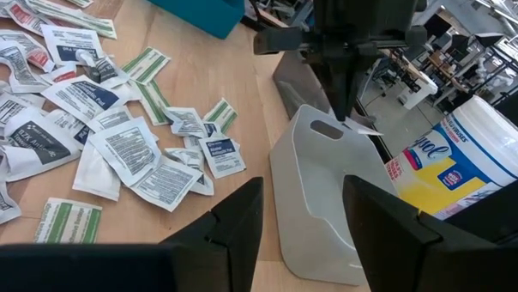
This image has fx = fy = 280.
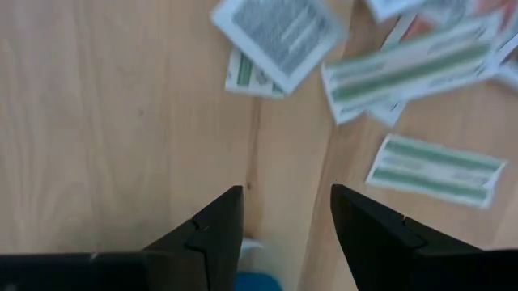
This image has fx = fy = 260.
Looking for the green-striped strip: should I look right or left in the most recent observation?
right
